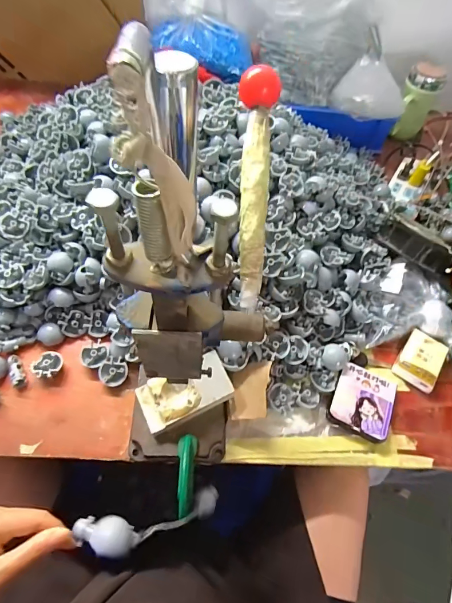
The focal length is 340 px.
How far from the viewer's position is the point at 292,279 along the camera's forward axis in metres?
0.45

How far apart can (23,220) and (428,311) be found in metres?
0.60

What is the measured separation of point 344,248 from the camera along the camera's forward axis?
532 millimetres

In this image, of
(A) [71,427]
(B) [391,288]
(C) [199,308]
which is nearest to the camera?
(C) [199,308]

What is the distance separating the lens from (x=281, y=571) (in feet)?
1.50

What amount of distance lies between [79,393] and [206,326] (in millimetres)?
291

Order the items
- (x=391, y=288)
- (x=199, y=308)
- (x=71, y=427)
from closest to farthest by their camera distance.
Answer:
(x=199, y=308) < (x=71, y=427) < (x=391, y=288)

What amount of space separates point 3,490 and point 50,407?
0.18 metres

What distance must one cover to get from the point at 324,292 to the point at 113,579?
49.6 cm

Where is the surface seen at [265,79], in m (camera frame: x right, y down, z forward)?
(0.034, -0.191, 0.295)

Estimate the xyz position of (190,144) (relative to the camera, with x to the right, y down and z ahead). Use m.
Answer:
(-0.026, -0.114, 0.250)

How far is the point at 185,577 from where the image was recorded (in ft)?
1.56

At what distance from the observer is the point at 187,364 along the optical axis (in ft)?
0.99

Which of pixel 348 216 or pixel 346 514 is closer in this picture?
pixel 346 514

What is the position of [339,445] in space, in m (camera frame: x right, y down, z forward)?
(0.147, 0.186, 0.444)

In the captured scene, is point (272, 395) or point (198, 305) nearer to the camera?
point (198, 305)

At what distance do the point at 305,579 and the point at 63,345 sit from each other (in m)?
0.45

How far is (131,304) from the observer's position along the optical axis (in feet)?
0.88

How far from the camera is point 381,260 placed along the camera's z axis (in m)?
0.53

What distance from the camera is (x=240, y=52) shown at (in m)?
0.72

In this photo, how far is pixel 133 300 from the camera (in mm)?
269

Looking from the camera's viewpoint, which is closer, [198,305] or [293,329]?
[198,305]

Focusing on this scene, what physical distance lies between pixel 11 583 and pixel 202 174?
575 millimetres
